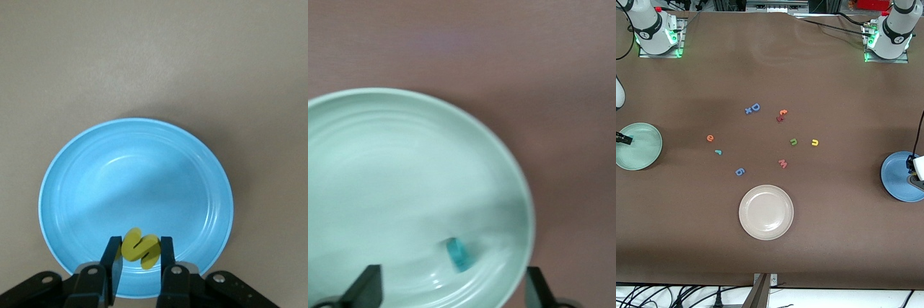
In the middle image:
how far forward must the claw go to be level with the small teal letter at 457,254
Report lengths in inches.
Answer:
1.9in
